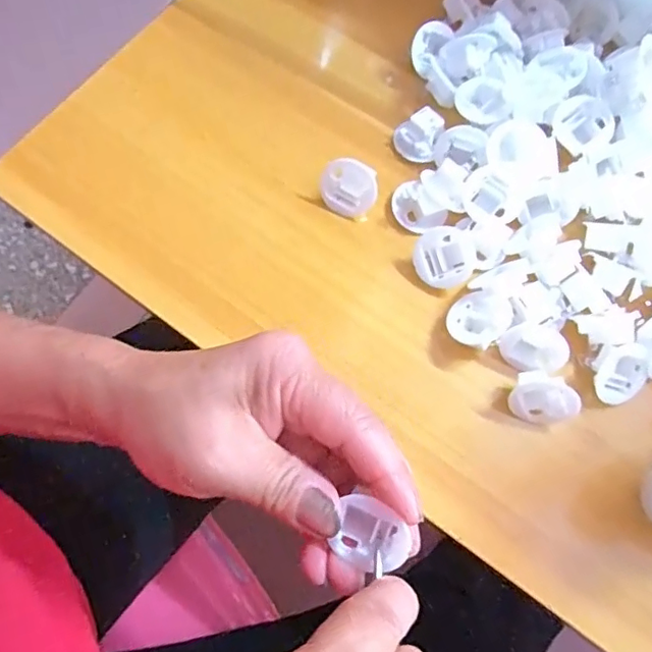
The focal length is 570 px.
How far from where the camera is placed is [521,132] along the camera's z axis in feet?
1.052

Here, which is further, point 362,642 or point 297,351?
point 297,351

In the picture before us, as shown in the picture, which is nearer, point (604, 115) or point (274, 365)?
point (274, 365)

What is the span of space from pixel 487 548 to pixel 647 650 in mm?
82

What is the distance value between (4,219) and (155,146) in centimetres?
66.3

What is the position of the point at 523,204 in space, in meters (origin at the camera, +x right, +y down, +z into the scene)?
(0.110, -0.068, 0.317)

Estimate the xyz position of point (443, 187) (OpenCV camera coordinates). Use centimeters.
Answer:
(6.5, -7.7, 31.6)

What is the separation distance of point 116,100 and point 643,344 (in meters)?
0.334

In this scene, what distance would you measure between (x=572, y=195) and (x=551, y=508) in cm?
17.3

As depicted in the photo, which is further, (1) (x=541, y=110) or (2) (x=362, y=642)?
(1) (x=541, y=110)

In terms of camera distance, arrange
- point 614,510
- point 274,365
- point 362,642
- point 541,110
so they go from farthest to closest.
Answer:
point 541,110, point 614,510, point 274,365, point 362,642

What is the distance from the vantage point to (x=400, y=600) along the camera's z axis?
19.7 centimetres

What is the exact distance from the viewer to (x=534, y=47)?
1.143 feet

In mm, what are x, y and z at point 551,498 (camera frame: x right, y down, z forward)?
(114, 87, 287)

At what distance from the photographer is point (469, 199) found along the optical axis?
31.9 cm

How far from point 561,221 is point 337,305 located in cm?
13.6

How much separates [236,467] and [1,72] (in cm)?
137.5

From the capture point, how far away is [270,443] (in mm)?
211

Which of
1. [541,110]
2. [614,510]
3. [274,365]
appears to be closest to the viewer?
[274,365]

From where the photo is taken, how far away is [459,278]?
31.6cm

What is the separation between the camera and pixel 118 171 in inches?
13.31

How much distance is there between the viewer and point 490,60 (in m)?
0.344

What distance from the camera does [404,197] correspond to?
0.329 metres
